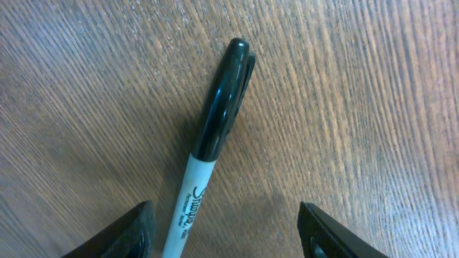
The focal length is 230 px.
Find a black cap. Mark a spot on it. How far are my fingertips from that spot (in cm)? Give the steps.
Where the fingertips would meet: at (226, 213), depth ≈ 9.5 cm
Black cap: at (232, 78), depth ≈ 9.2 cm
Ahead = object depth - fingertip depth = 9.2 - 9.5 = -0.3 cm
Right of the fingertips ≈ 0.2 cm
Down from the fingertips ≈ -5.4 cm
Straight-line distance = sqrt(ahead^2 + right^2 + down^2) = sqrt((-0.3)^2 + 0.2^2 + (-5.4)^2) = 5.4 cm
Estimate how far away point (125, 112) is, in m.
0.108
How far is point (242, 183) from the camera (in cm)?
11.9
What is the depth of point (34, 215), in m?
0.145
